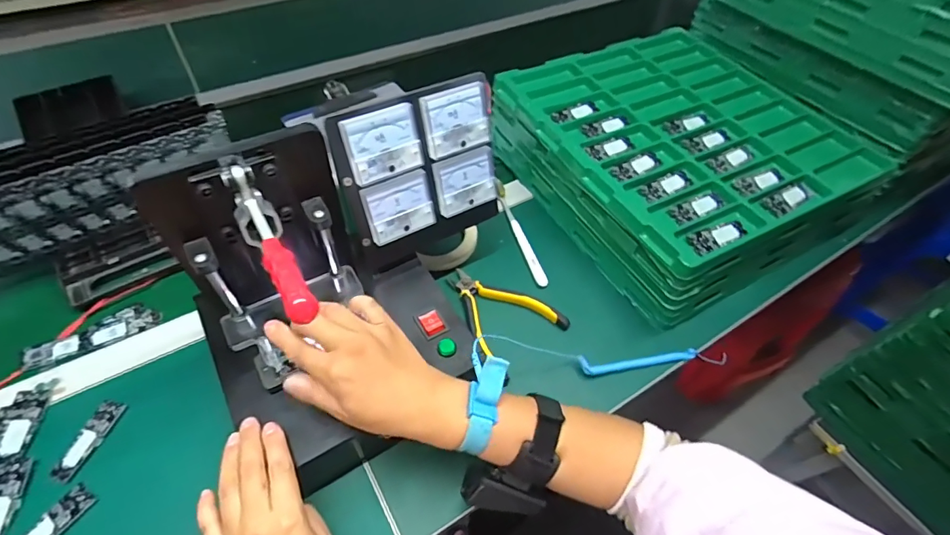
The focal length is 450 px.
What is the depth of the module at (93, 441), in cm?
42.2
